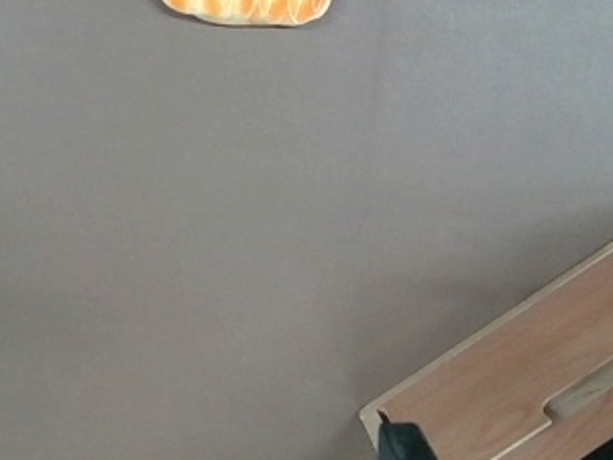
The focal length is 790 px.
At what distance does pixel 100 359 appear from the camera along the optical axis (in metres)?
0.64

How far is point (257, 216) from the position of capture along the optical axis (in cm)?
63.8

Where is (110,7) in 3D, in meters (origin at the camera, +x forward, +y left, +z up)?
(0.593, 0.153, 0.175)

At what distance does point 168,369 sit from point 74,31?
0.930ft

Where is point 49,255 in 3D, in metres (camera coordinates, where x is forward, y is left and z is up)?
(0.622, 0.207, -0.021)

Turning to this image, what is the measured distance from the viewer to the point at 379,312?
0.67 metres

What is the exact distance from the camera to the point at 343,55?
0.62m

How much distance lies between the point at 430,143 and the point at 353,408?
225 mm

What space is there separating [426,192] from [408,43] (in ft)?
0.39

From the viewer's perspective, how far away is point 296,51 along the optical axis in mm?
619

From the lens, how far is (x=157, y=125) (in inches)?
24.21

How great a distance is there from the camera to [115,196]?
2.036ft

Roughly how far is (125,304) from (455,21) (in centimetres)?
34.7

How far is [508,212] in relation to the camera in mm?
664

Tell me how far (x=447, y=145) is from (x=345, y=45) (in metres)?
0.11

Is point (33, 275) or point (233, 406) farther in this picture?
point (233, 406)

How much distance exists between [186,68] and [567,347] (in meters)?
0.34

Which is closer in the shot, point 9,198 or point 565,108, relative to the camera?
point 9,198

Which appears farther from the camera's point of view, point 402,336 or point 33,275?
point 402,336

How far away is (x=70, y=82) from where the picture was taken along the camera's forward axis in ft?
1.97

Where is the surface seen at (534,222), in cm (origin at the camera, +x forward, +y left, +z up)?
(66.9, -18.1, 0.8)
